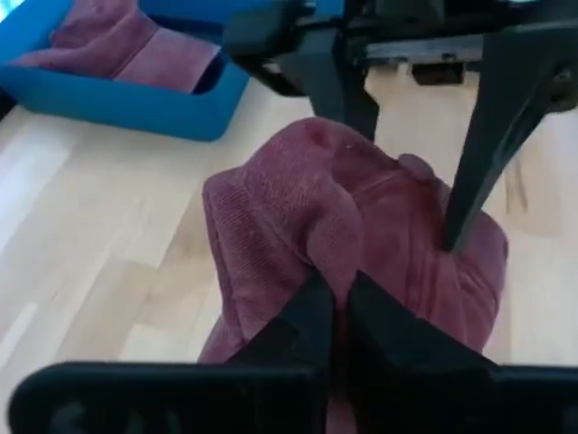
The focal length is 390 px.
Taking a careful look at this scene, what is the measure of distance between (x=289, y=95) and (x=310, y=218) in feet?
0.487

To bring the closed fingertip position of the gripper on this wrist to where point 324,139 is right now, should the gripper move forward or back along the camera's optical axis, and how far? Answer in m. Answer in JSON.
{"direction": "forward", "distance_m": 0.024}

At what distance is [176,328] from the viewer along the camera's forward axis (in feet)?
0.973

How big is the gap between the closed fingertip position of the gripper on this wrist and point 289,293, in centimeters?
1.1

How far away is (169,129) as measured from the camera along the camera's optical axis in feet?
1.285

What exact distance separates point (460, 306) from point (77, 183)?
359 millimetres

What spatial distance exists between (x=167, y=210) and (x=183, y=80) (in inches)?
5.31

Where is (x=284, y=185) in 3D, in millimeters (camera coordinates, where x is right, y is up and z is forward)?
(-1, 9, 116)

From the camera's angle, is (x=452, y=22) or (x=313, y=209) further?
(x=452, y=22)

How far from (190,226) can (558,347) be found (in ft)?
1.001

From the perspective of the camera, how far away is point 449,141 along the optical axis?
15.26 inches

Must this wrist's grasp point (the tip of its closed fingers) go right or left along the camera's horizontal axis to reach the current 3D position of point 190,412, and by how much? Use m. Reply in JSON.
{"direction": "left", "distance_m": 0.020}

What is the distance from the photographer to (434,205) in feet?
0.503

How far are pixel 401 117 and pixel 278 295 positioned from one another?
343mm

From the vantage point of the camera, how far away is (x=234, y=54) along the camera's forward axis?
191 millimetres

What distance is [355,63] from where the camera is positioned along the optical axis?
179 mm

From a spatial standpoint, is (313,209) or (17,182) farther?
(17,182)

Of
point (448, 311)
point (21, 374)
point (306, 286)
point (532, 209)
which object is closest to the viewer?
point (306, 286)

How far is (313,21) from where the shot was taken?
176 mm

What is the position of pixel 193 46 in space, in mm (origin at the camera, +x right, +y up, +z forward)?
(-101, 180, 412)

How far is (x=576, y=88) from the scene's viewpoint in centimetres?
13.9

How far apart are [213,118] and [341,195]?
28.2 centimetres

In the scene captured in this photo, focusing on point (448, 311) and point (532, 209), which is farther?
point (532, 209)

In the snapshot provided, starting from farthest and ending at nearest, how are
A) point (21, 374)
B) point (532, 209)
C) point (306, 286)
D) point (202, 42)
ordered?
point (202, 42) > point (532, 209) > point (21, 374) > point (306, 286)

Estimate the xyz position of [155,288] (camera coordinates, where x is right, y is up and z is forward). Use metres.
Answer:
(-0.107, -0.058, 0.315)

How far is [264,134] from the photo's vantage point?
40.2 centimetres

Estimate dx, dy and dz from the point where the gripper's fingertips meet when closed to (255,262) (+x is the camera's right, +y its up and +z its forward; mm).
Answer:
(-21, 7, 6)
